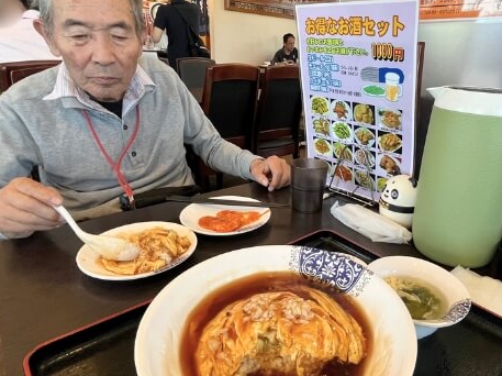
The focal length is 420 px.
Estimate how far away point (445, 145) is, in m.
0.521
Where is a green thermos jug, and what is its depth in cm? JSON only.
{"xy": [477, 172], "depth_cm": 50.5}
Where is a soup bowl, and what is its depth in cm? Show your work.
Pixel: (432, 279)
Opposite edges: (381, 257), (464, 317)
Size in pixels = √((464 − 381)² + (317 − 257)²) = 102 px
Actual size ≈ 11.6 cm
Distance from the camera = focal length × actual size / size in pixels = 420 × 11.6 / 102 = 47.8 cm
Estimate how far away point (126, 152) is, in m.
0.960
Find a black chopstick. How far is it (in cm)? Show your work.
Pixel: (224, 201)
Opposite edges: (166, 198), (290, 206)
Size in pixels = √((290 − 166)² + (206 − 198)²) = 124 px
Actual size ≈ 21.8 cm
Distance from the camera = focal length × actual size / size in pixels = 420 × 21.8 / 124 = 73.8 cm
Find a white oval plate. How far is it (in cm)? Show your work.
Pixel: (104, 274)
Opposite edges: (77, 266), (196, 234)
Size in pixels = √((196 − 77)² + (266 − 234)²) = 123 px
Actual size ≈ 16.1 cm
Distance from the camera = focal length × actual size / size in pixels = 420 × 16.1 / 123 = 55.0 cm
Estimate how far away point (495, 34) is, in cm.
64.4
